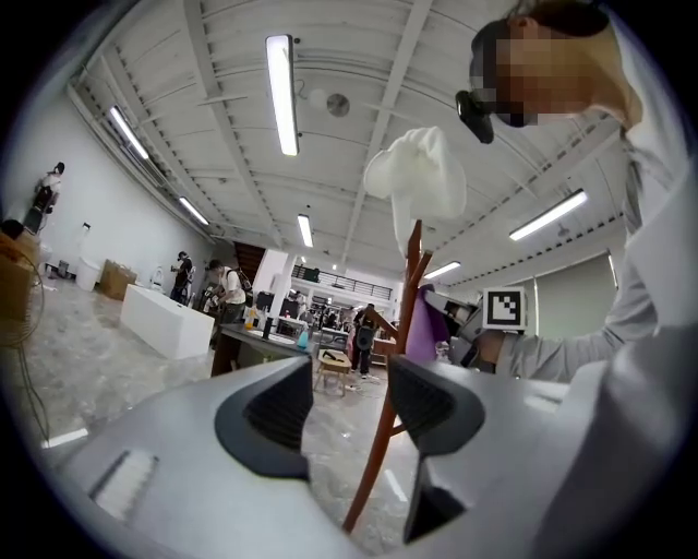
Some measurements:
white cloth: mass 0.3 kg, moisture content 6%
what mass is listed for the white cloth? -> the white cloth's mass is listed as 0.3 kg.
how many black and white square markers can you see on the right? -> there's one black and white square marker.
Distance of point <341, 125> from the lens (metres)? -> Around 1.33m.
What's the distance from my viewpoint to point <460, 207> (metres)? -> Around 0.29m.
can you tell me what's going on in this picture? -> a fisheye view from a gripper in a big workshop-like room, with a white cloth on top of a reddish-brown wooden stand, a person in a light top close by on the right, and more people in the background.
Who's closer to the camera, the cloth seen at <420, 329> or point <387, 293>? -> The cloth seen at <420, 329>.
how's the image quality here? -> bright, with heavy fisheye distortion and dark corners
